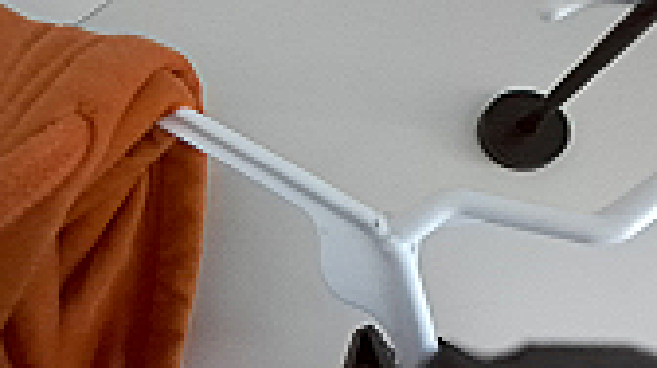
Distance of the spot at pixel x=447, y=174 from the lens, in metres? 0.203 m.
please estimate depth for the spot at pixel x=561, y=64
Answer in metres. 0.213 m.
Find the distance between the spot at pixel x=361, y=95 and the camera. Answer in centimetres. 21.8 cm.
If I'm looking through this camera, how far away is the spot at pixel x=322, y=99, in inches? 8.6 in.
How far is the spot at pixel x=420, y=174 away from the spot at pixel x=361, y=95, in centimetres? 6.1 cm.
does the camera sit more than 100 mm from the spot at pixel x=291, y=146 Yes.
